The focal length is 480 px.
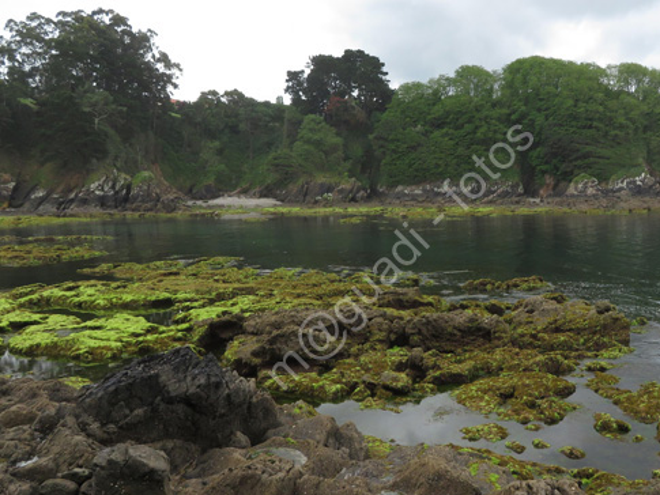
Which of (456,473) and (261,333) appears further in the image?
(261,333)

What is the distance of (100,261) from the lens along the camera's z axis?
158 feet

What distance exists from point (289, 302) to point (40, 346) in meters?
11.4

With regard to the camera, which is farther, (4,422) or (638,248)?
(638,248)

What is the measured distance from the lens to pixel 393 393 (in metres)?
15.9

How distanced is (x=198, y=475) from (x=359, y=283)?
22955mm

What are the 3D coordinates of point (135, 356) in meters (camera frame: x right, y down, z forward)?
(-7.83, 4.59, 20.92)

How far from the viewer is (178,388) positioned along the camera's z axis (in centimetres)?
1162

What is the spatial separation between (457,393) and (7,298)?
2910 cm

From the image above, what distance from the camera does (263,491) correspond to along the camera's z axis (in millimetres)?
9122

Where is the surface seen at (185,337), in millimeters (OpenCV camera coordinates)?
(-6403, 4207, 22879)

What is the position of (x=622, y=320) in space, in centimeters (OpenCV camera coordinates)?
(1271, 317, 1888)

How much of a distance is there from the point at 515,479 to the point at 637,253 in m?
39.9

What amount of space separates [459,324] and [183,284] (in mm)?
21150

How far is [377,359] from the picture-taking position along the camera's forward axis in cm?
1852

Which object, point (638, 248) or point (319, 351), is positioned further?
point (638, 248)

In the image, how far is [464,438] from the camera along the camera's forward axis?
493 inches

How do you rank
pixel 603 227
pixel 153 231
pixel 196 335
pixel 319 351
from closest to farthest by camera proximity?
1. pixel 319 351
2. pixel 196 335
3. pixel 603 227
4. pixel 153 231

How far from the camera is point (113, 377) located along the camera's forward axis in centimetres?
1224

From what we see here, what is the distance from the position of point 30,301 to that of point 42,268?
15519 millimetres

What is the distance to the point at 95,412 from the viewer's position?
1167cm

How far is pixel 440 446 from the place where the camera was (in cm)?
1122

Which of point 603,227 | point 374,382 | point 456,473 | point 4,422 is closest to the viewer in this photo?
point 456,473
